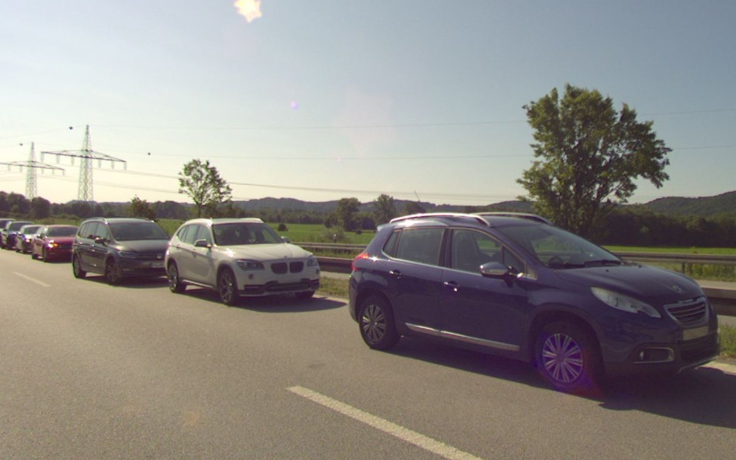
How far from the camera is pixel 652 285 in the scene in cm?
529

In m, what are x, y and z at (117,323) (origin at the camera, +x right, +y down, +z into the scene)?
(-3.69, 1.34, 9.59)

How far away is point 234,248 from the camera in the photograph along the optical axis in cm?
1182

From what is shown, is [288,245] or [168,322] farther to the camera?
[288,245]

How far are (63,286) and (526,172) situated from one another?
2065cm

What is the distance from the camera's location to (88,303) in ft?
39.8

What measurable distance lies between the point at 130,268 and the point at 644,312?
512 inches

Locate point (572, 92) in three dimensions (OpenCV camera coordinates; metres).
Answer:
(9.86, -6.43, 30.40)

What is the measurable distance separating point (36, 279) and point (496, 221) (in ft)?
52.2

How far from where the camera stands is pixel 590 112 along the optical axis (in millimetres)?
30082

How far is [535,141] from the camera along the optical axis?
103 feet

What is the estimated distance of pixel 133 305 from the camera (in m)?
11.8

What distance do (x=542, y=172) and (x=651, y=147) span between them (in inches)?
184

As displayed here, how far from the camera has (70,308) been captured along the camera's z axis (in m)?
11.6

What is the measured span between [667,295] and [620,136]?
26.0 metres

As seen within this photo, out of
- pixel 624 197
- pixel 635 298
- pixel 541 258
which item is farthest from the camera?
pixel 624 197

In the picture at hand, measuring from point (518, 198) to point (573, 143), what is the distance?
5.28m

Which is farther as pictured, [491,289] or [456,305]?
[456,305]

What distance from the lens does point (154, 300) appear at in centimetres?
1244

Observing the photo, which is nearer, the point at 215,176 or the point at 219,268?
the point at 219,268

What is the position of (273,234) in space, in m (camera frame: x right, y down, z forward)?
(-1.93, 0.09, 13.25)

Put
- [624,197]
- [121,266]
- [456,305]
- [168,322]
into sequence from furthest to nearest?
[624,197] > [121,266] > [168,322] > [456,305]

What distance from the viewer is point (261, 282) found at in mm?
11144
